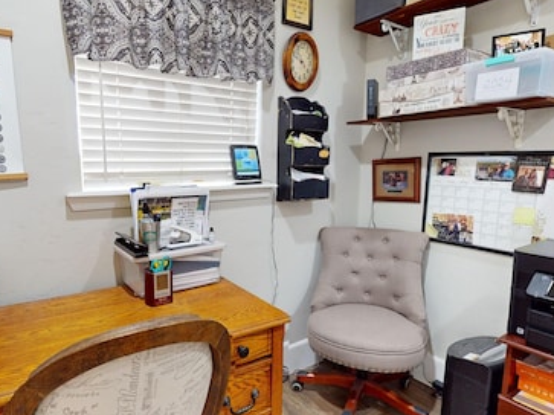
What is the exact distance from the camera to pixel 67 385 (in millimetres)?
584

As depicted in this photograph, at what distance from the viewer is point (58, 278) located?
4.60 ft

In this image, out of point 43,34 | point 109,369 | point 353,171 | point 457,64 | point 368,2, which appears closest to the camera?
point 109,369

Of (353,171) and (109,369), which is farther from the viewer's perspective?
(353,171)

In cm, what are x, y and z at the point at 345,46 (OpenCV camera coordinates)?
(40, -98, 235)

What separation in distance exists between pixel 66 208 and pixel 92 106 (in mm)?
437

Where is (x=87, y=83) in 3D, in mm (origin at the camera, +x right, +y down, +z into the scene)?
(-783, -510, 1442)

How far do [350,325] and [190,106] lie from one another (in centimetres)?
136

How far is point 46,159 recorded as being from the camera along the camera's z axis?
134 centimetres

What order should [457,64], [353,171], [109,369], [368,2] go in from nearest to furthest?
[109,369] → [457,64] → [368,2] → [353,171]

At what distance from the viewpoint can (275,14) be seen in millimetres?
1969

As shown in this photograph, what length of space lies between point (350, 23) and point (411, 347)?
1.87m

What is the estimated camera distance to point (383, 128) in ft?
7.56

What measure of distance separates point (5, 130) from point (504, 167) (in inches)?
86.5

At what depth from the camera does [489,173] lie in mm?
2008

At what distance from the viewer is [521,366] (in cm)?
154

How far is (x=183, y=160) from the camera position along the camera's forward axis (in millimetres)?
1785

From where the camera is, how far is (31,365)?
907mm

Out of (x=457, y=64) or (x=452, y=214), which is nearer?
(x=457, y=64)

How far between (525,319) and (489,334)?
2.10 ft

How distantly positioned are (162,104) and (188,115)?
143 millimetres

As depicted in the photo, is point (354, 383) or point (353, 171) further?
point (353, 171)

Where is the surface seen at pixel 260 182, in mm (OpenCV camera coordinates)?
(-106, -135, 2000)
